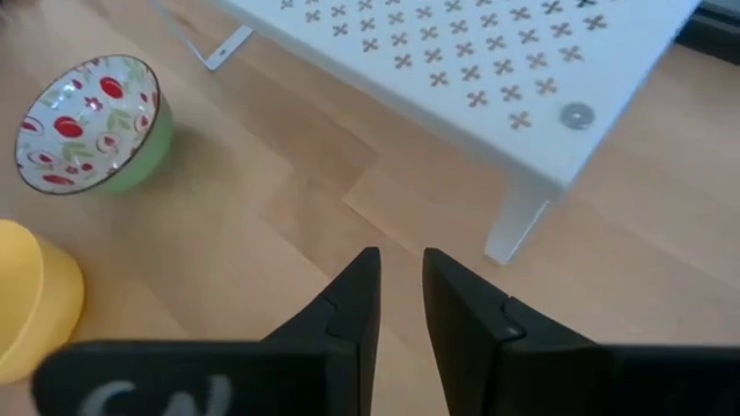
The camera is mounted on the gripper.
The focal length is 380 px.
Tell me the along-axis distance from the gripper's tips to the yellow bowl at pixel x=42, y=289. Give it in cm. Roughly is fine.
=> 12 cm forward.
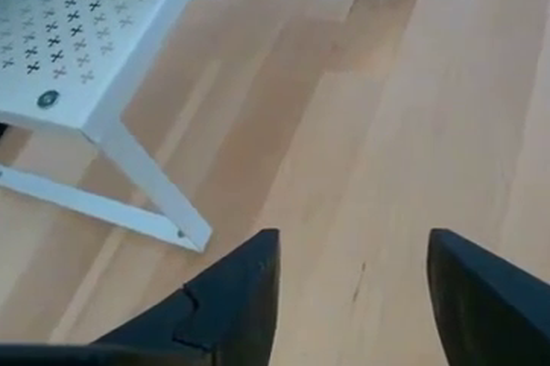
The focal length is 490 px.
Tell me the along-axis distance from the gripper's tips to the white rack at pixel x=32, y=58. Give it in cm. Roughly is fine.
=> 12 cm forward.
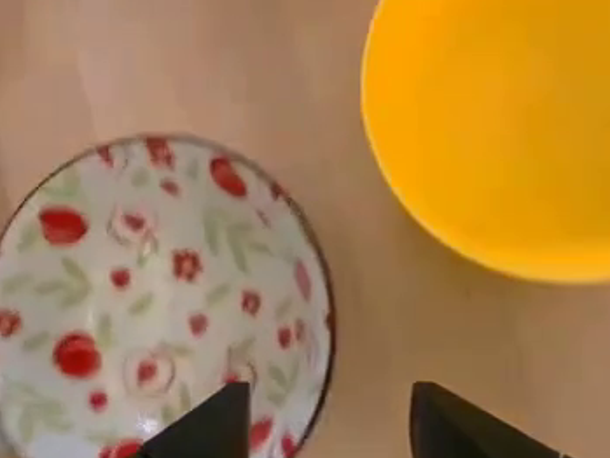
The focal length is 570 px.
Tell me the along-axis distance from the gripper's tips to the yellow bowl at pixel x=588, y=116. Give it in cm. Roughly is fine.
=> 12 cm forward.
